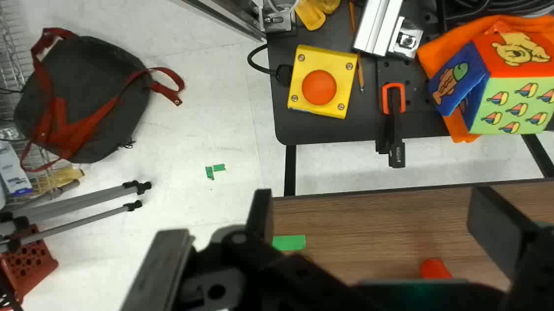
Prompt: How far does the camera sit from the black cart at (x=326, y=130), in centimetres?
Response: Roughly 50.9cm

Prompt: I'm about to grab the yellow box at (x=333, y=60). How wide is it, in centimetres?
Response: Roughly 7.2cm

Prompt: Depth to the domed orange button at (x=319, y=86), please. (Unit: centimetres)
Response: Roughly 40.1cm

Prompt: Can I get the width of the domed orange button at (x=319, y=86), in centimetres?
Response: Roughly 3.9cm

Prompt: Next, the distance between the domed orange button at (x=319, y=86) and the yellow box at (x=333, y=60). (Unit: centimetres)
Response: Roughly 4.3cm

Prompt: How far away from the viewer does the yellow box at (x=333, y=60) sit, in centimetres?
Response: Roughly 42.1cm

